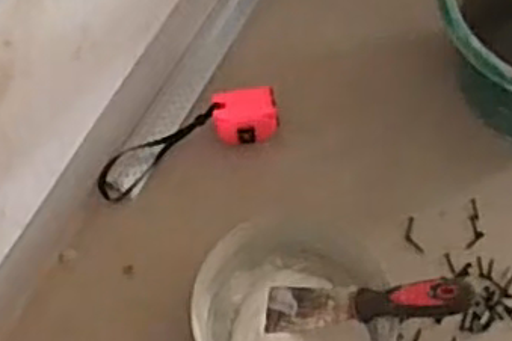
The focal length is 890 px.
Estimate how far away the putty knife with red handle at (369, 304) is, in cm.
82.9
